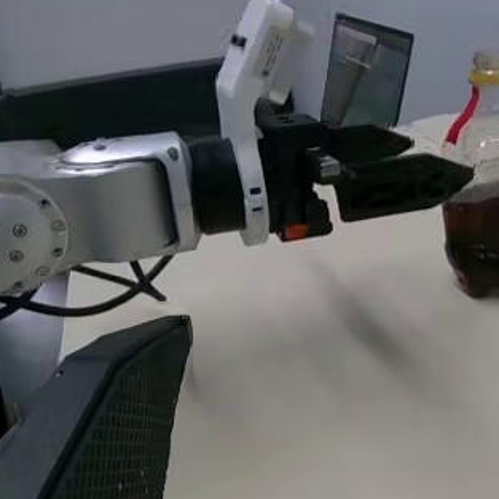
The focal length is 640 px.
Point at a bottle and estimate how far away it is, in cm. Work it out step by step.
Location: (496, 239)
Edge pixels: (498, 51), (498, 289)
Apparent size = 289 - 51 = 238 px
Actual size ≈ 13.9 cm
Depth = focal length · actual size / apparent size = 640 · 13.9 / 238 = 37.4 cm
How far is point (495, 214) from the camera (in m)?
0.37
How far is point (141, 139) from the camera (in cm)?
30.2
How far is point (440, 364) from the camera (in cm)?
34.7
